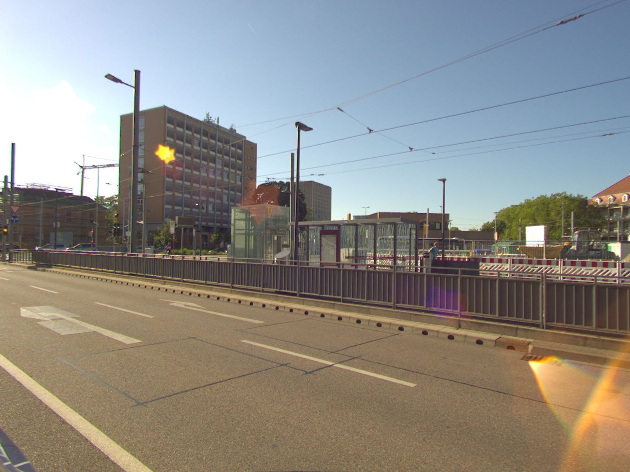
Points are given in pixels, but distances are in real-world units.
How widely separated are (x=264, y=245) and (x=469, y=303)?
20.8 metres

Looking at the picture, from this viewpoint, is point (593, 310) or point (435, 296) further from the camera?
point (435, 296)

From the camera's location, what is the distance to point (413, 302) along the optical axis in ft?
27.4

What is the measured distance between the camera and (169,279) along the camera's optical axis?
1458 cm

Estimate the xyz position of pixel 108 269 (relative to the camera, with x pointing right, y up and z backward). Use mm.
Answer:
(-9658, -1513, -18040)

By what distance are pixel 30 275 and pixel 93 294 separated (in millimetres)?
11285

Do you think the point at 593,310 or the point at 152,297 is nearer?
the point at 593,310

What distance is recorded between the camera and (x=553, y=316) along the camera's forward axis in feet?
22.2

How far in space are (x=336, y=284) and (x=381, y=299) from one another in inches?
50.0

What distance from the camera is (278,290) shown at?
10.9 meters

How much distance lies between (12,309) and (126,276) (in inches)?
308

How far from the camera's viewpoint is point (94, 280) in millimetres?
17589

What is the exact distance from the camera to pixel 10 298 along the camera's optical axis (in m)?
11.2

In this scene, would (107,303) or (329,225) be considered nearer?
(107,303)

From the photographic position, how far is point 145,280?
16.0 metres

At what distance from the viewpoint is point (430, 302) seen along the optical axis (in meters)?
8.16

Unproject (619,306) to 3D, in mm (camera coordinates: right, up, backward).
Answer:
(4704, -1063, -6260)

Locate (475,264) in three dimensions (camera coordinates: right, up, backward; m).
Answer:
(8.59, -1.49, -21.41)

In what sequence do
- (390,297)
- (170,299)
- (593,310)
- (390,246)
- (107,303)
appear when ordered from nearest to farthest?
1. (593,310)
2. (390,297)
3. (107,303)
4. (170,299)
5. (390,246)

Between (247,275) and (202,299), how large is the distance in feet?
5.68

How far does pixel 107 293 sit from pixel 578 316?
1343 cm

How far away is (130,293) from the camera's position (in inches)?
542

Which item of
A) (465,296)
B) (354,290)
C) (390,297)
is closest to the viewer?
(465,296)
